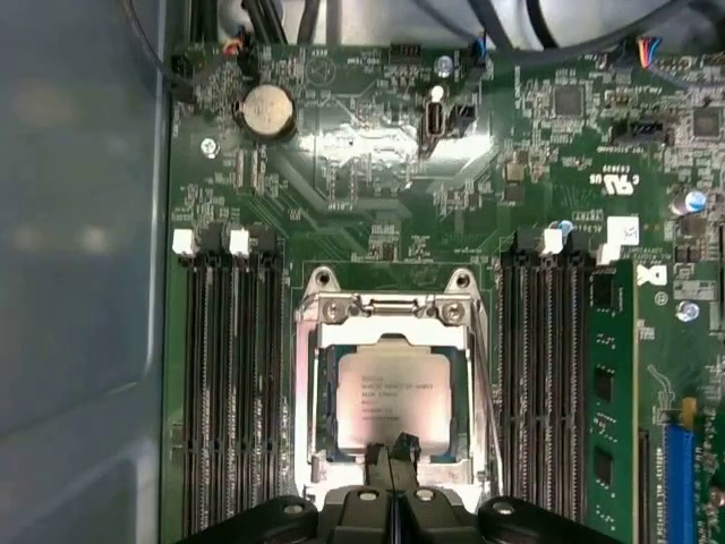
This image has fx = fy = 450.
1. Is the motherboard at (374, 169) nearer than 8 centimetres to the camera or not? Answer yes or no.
no
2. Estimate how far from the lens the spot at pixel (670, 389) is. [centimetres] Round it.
18 centimetres
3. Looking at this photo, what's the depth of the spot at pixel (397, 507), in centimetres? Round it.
12 centimetres
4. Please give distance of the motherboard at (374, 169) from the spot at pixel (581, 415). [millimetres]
128 millimetres
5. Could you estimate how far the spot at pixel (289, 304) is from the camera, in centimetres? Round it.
18 centimetres
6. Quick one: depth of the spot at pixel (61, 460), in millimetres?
122 millimetres
